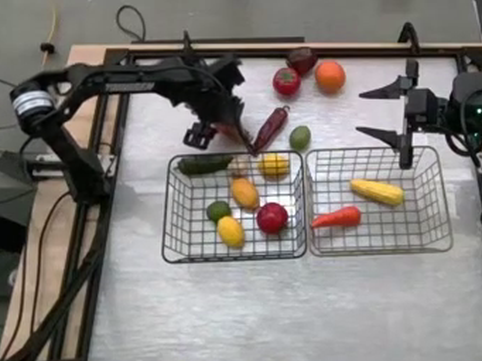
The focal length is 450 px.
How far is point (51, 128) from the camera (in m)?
0.70
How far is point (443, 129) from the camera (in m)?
0.73
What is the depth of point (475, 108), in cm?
65.1
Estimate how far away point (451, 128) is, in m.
0.72
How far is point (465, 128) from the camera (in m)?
0.72
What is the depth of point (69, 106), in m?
0.70
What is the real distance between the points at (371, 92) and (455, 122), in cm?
14.8
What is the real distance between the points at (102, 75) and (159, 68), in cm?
10.8
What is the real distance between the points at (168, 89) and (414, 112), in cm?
43.1
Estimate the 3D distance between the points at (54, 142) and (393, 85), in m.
0.59
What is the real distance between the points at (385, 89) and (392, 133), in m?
0.08
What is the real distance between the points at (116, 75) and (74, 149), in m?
0.18
